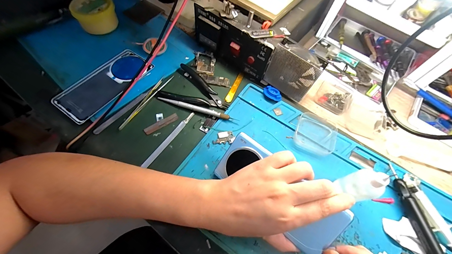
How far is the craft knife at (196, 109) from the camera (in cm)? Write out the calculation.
Edges: (157, 97), (236, 119)
True span parallel to the image plane ≈ 14.1 cm
Span in the image = √((236 - 157)² + (119 - 97)²) = 82 px
Focal length ≈ 200 px
Distance from the camera = focal length × true span / span in the image = 200 × 14.1 / 82 = 34.4 cm
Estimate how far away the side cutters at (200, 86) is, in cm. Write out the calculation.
Edges: (181, 63), (223, 108)
True span parallel to the image plane ≈ 11.1 cm
Span in the image = √((223 - 181)² + (108 - 63)²) = 62 px
Distance from the camera = focal length × true span / span in the image = 200 × 11.1 / 62 = 35.8 cm
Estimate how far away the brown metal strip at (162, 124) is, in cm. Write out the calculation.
Edges: (144, 132), (177, 115)
True span parallel to the image plane ≈ 6.2 cm
Span in the image = √((177 - 144)² + (132 - 115)²) = 37 px
Distance from the camera = focal length × true span / span in the image = 200 × 6.2 / 37 = 33.5 cm
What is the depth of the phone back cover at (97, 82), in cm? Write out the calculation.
Edges: (64, 113), (144, 59)
True span parallel to the image plane ≈ 17.1 cm
Span in the image = √((144 - 64)² + (113 - 59)²) = 97 px
Distance from the camera = focal length × true span / span in the image = 200 × 17.1 / 97 = 35.3 cm
